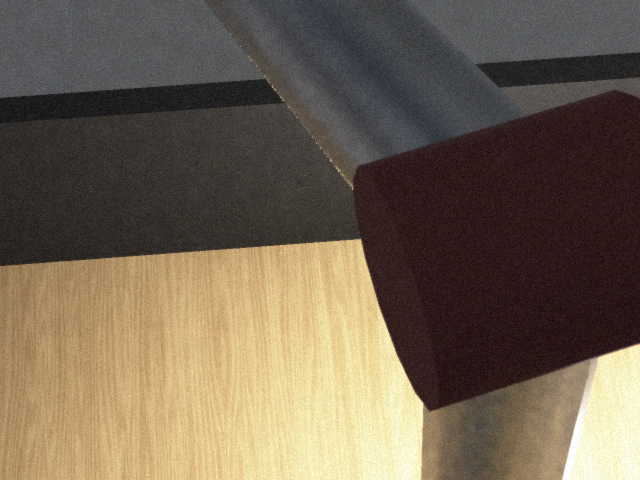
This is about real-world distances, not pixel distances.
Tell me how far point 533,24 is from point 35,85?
80.4 centimetres

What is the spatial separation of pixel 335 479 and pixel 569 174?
73.6 cm

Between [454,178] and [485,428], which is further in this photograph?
[485,428]

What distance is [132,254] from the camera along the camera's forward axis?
3.916 feet

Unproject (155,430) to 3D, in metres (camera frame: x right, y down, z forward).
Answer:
(-0.129, 0.150, 1.136)

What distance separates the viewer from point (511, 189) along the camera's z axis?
0.413 meters

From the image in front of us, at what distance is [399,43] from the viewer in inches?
19.26

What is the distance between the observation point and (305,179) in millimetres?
1093

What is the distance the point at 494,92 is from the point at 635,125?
6.1cm

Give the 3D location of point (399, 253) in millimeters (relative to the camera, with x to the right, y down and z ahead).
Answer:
(23, 4, 415)

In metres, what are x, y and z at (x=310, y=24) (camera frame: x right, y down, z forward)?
(-0.003, -0.077, 0.515)

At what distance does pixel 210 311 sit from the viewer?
46.32 inches

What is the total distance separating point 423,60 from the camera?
1.573 feet

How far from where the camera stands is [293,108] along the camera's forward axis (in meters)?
0.524

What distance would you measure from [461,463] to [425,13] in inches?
73.76

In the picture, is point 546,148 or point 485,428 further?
point 485,428

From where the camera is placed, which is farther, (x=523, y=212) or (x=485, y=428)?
(x=485, y=428)

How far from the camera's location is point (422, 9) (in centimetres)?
234.5

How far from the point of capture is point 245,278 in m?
1.188

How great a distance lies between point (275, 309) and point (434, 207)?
77.2 centimetres

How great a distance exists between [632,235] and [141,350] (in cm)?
79.1
